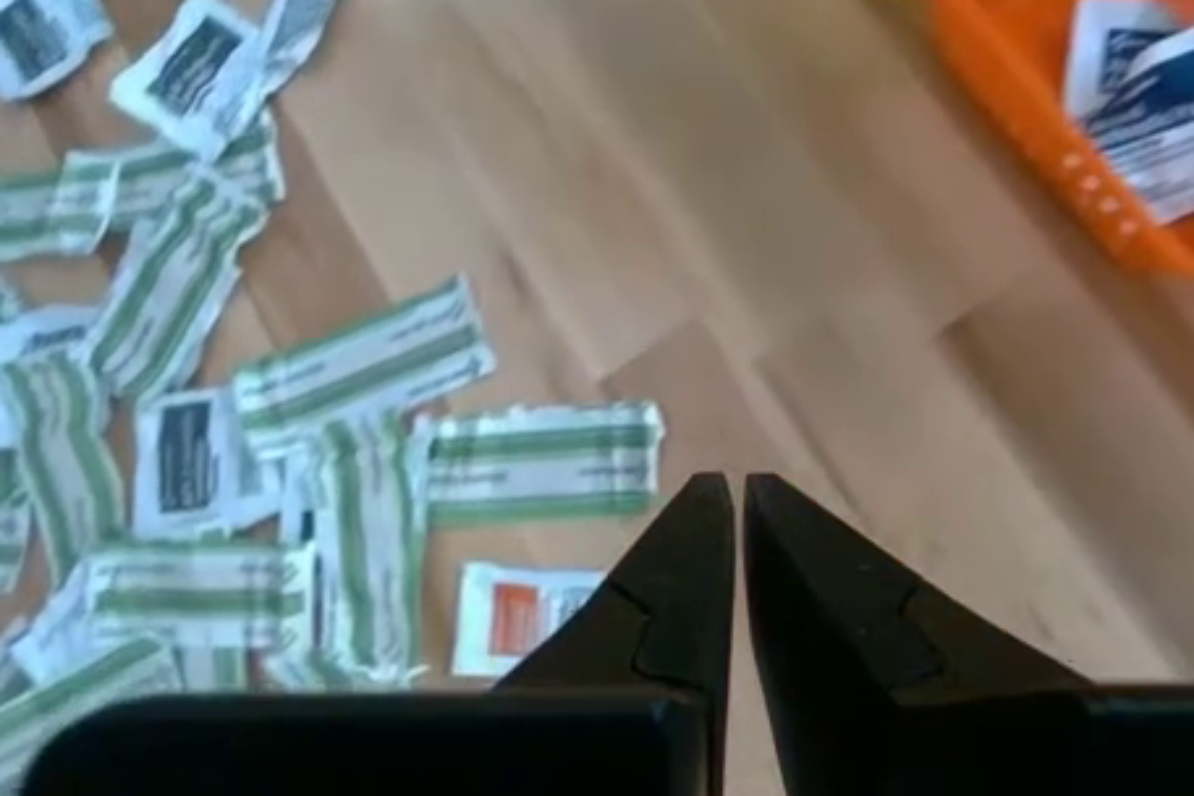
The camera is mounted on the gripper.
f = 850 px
Query: Suppose the photo fades out column by column, beginning on the left. Is the white-and-green strip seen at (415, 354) gone before the middle of the picture?
Result: yes
Query: Placing a thin print of this photo face down on a lightbox and looking down through the paper, which side would the white-and-green strip appear on: left or right?
Result: right
